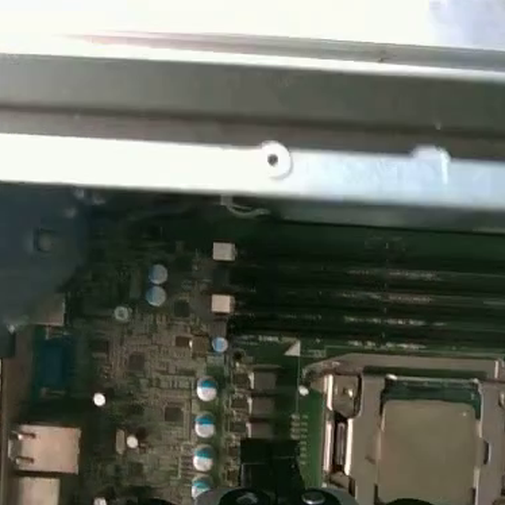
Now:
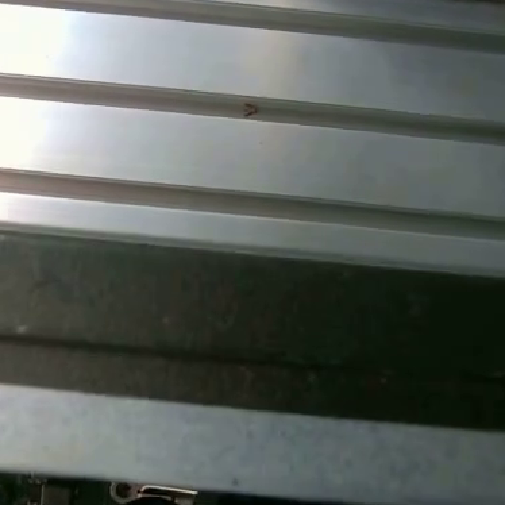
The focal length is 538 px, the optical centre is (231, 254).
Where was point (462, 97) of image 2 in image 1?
out of view
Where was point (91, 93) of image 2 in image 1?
[250, 42]
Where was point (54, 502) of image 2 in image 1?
[264, 385]
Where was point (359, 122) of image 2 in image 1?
[485, 60]
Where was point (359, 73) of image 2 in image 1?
[485, 17]
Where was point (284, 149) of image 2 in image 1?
hidden
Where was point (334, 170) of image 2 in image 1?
hidden
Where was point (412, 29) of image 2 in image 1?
out of view
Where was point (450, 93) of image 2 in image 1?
out of view
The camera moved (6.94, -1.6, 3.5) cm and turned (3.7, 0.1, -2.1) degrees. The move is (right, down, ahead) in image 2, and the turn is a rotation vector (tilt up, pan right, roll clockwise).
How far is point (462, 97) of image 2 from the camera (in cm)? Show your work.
In image 1: out of view, so can't triangulate
Estimated depth ≈ 22.1 cm
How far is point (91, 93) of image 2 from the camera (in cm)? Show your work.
In image 1: (250, 42)
Lens distortion: small
Without the rotation = (250, 42) rotated by (-3.7, -0.1, 2.1) degrees = (256, 82)
Disparity in x = 256 - 91 = 165 px
Pixels from centre = 256 - 231 = 25 px
Depth = (focal length · move right - pixels from centre · move ahead) / disparity = (538 · 6.94 - 25 · 3.5) / 165 = (3733.72 - 87.5) / 165 = 3646.22 / 165 = 22.1 cm
